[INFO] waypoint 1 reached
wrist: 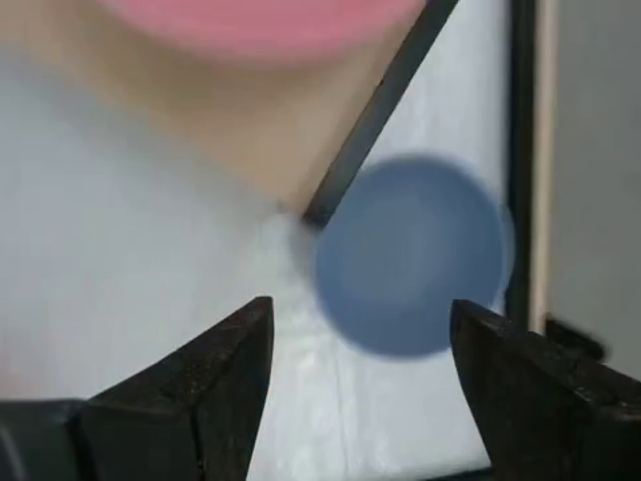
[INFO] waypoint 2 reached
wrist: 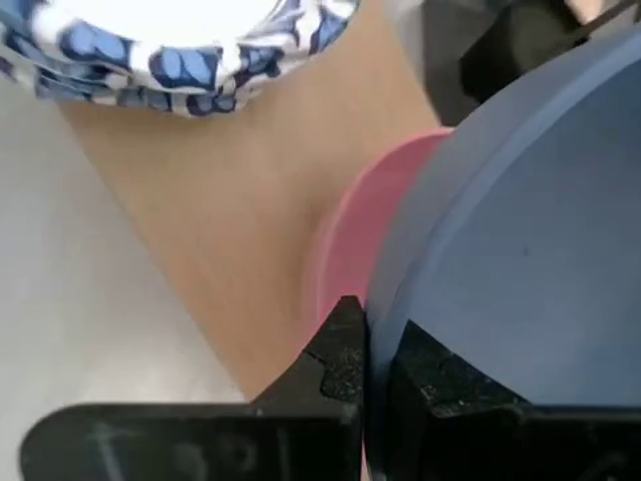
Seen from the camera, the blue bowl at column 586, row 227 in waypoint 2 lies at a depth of 12.6 centimeters.
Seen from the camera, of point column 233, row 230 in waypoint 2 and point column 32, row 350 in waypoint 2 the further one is point column 32, row 350 in waypoint 2.
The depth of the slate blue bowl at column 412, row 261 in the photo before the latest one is 39.6 centimeters.
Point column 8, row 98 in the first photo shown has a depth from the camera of 32.2 centimeters.
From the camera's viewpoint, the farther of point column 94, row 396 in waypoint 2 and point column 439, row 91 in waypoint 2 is point column 439, row 91 in waypoint 2.
